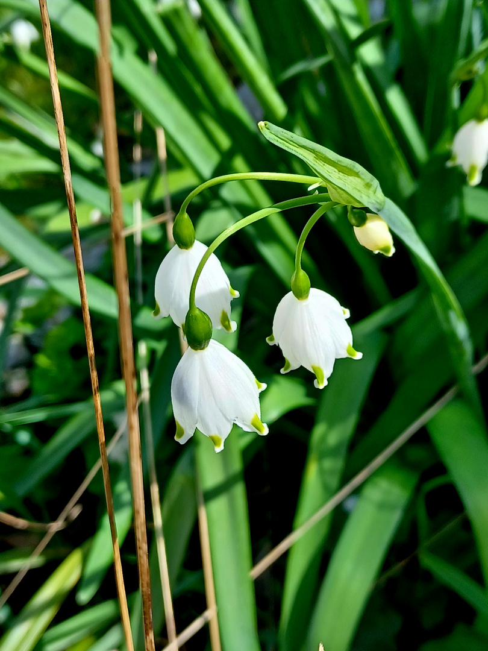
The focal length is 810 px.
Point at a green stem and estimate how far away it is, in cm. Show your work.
Pixel: (252, 220)
Endpoints: (190, 287), (325, 192)
Size in pixels = √((325 − 190)² + (287 − 192)²) = 165 px
Real size ≈ 3.3 cm
Depth = focal length × real size ÷ size in pixels = 810 × 3.3 ÷ 165 = 16.2 cm
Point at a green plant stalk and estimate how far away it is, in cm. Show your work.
Pixel: (249, 178)
Endpoints: (185, 199), (320, 178)
Size in pixels = √((320 − 185)² + (199 − 178)²) = 137 px
Real size ≈ 2.7 cm
Depth = focal length × real size ÷ size in pixels = 810 × 2.7 ÷ 137 = 16.0 cm
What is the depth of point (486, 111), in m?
0.232
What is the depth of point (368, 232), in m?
0.182
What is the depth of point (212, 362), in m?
0.170
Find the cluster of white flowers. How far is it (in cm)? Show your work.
Pixel: (218, 368)
Endpoints: (154, 314), (361, 355)
Size in pixels = √((361 − 154)² + (355 − 314)²) = 211 px
Real size ≈ 4.7 cm
Depth = focal length × real size ÷ size in pixels = 810 × 4.7 ÷ 211 = 18.0 cm
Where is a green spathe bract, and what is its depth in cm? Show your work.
Pixel: (331, 169)
Endpoints: (260, 122), (382, 205)
Size in pixels = √((382 − 260)² + (205 − 122)²) = 148 px
Real size ≈ 3.0 cm
Depth = focal length × real size ÷ size in pixels = 810 × 3.0 ÷ 148 = 16.4 cm
